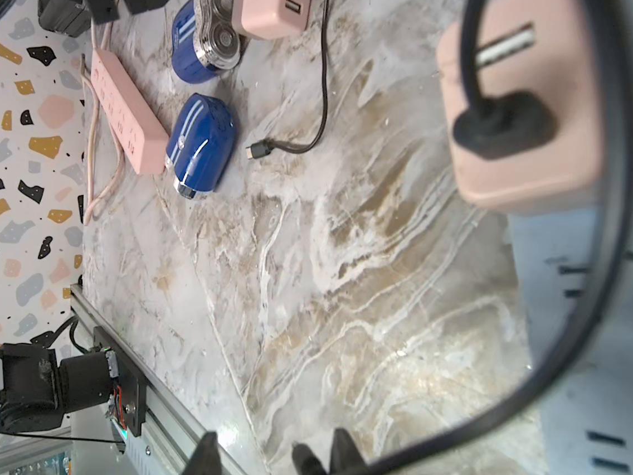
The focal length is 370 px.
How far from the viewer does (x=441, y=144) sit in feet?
0.547

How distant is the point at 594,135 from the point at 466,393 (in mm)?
118

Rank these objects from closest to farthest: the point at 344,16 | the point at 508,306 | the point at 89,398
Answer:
the point at 508,306
the point at 344,16
the point at 89,398

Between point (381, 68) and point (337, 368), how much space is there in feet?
0.483

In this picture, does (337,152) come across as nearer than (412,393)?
No

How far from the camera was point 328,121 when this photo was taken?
0.212 metres

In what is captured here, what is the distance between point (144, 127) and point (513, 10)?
34.0 cm

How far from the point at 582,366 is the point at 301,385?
0.505 feet

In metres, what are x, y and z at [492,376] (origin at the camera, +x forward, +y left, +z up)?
(0.155, -0.067, -0.050)

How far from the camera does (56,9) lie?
510 millimetres

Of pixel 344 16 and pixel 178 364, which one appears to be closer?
pixel 344 16

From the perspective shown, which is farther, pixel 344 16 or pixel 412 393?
pixel 344 16

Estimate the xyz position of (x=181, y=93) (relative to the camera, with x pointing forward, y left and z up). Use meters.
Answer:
(0.341, 0.129, 0.127)

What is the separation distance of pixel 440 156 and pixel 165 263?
0.300 meters

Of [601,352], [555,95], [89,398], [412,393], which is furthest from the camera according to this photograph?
[89,398]

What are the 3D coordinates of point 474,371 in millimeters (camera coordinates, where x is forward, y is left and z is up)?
(159, -62, -50)

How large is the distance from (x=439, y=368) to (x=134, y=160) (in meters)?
0.330

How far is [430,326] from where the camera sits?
0.172 meters

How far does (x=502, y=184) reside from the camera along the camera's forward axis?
0.262 ft

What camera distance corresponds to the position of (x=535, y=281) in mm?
118

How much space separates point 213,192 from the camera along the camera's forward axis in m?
0.302

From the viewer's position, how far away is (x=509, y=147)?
0.073m

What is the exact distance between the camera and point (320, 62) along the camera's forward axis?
0.216 meters
